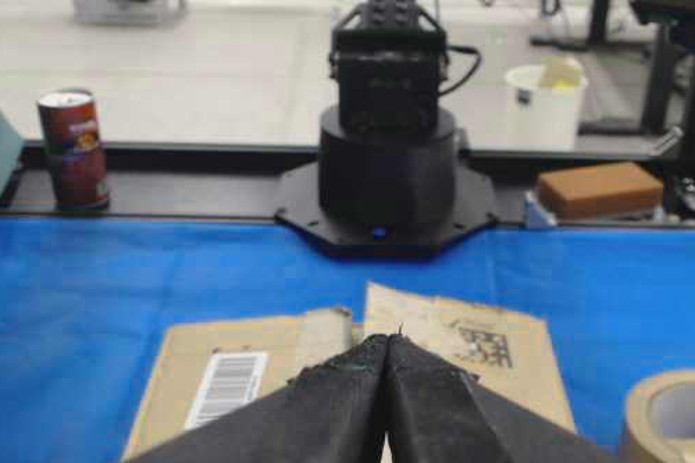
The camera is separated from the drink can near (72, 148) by 82 centimeters.
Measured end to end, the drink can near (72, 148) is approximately 12 centimeters.
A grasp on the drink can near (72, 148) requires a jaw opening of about 5 centimeters.
